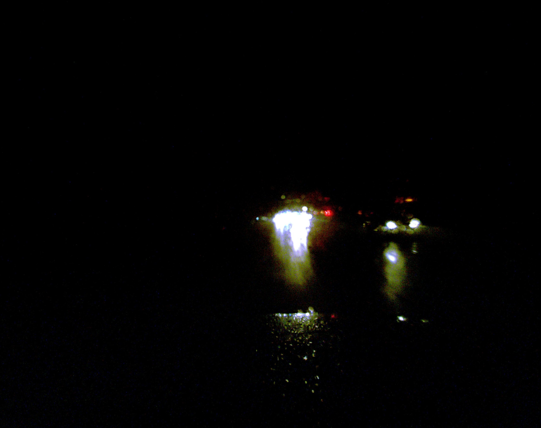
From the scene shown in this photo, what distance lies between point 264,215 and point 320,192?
93.4ft

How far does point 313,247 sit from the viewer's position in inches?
361

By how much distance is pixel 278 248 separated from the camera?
30.0 feet

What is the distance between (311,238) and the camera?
12.6m

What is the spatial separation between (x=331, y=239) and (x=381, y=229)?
12.0ft

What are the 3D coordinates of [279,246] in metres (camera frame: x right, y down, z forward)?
(0.43, 1.53, 9.64)

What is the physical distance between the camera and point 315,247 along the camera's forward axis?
9.13 m

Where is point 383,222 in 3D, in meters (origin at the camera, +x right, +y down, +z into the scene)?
(7.38, 0.38, 12.57)

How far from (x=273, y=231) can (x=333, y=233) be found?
577 centimetres

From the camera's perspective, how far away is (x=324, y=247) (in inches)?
356

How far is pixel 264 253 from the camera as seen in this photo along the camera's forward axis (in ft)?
27.8

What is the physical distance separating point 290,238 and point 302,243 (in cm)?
208

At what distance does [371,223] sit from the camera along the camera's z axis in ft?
41.9

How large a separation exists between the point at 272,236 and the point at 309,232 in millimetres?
4292

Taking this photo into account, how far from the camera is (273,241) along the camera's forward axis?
11921mm

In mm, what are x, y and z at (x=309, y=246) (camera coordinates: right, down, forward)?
(1831, 1491, 9256)

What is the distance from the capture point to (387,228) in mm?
12374
